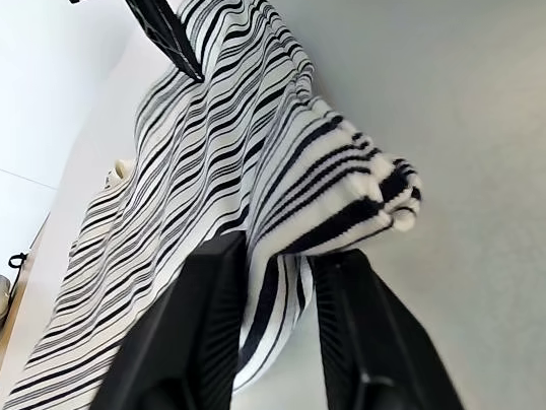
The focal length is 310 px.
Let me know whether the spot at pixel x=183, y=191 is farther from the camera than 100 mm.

Yep.

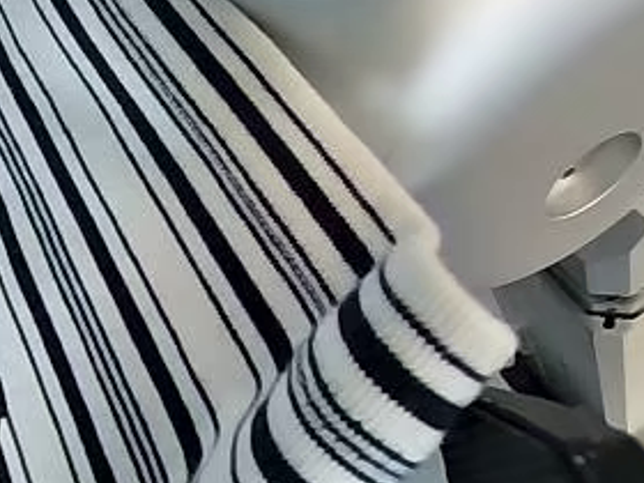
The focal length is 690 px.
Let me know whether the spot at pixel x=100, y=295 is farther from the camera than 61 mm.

Yep.

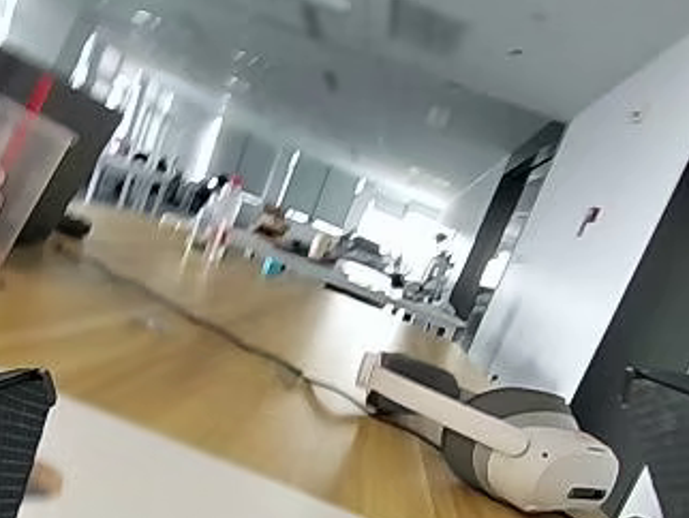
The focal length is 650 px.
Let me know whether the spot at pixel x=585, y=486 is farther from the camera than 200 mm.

Yep.

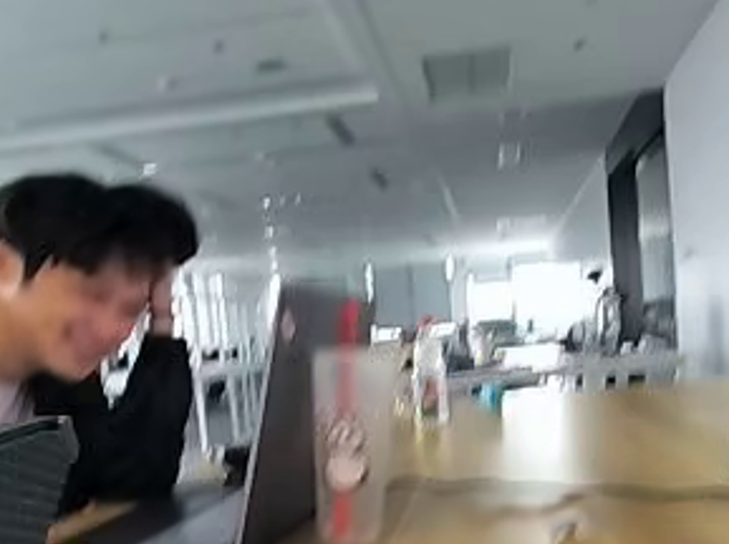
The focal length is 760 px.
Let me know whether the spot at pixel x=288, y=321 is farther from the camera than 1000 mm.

Nope.

